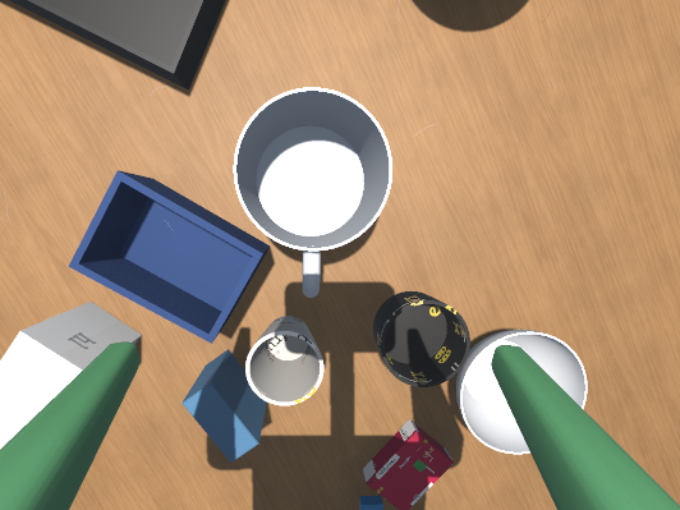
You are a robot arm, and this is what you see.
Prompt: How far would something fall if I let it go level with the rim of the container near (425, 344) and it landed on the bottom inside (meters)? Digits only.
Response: 0.035

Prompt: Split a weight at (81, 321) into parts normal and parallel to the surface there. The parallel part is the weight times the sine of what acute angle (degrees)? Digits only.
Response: 90

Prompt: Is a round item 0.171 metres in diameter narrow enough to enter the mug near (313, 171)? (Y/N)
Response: N.

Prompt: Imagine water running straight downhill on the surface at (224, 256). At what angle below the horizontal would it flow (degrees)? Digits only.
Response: 0

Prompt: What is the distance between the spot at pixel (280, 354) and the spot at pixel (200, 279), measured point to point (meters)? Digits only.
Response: 0.078

